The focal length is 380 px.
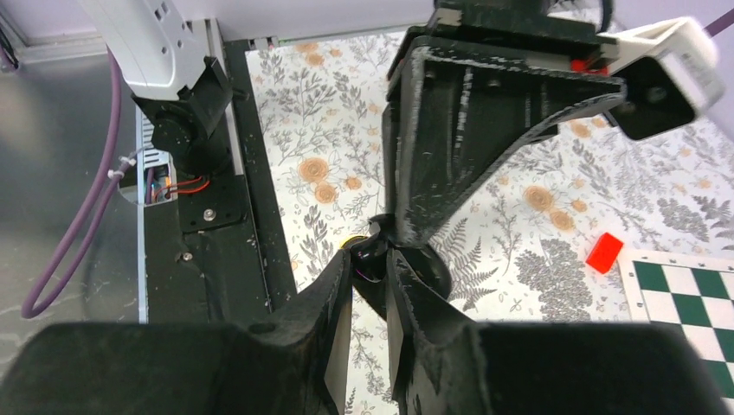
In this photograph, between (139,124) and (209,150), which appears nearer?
(209,150)

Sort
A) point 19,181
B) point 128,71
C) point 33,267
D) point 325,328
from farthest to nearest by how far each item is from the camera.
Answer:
point 19,181 > point 33,267 > point 128,71 > point 325,328

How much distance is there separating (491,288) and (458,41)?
338mm

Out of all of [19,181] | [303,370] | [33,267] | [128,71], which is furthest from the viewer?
[19,181]

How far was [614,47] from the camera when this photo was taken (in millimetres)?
164

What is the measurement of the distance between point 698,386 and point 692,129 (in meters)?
0.76

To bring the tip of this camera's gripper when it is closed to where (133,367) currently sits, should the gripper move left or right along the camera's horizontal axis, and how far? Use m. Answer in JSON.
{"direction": "left", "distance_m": 0.019}

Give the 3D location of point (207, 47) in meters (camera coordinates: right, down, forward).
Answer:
(-0.264, -0.265, 0.601)

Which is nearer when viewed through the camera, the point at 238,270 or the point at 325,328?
the point at 325,328

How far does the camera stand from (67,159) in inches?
18.74

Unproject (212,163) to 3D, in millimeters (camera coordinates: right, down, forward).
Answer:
(-192, -58, 452)

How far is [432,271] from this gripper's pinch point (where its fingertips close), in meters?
0.03

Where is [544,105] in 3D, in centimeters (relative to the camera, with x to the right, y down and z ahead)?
(7.5, -4.6, 16.1)

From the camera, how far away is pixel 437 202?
0.526 feet

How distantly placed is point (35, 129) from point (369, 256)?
22.87 inches

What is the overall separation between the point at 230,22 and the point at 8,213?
43.7 cm

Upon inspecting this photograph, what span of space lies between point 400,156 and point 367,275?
5.3cm

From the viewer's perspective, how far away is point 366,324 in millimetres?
402

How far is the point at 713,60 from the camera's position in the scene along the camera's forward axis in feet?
0.58

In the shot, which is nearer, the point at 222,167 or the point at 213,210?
the point at 213,210

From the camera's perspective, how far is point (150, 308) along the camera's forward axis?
0.39 m

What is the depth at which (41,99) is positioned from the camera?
1.714 feet

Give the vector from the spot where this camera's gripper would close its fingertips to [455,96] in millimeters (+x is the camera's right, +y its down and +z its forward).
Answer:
(37, -67, 8)

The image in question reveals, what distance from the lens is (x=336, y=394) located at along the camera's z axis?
0.08 meters

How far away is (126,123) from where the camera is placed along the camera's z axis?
1.687ft

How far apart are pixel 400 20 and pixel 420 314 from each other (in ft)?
2.42

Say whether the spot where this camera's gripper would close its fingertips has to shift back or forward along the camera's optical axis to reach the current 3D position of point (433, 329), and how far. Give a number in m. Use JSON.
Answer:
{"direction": "back", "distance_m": 0.077}
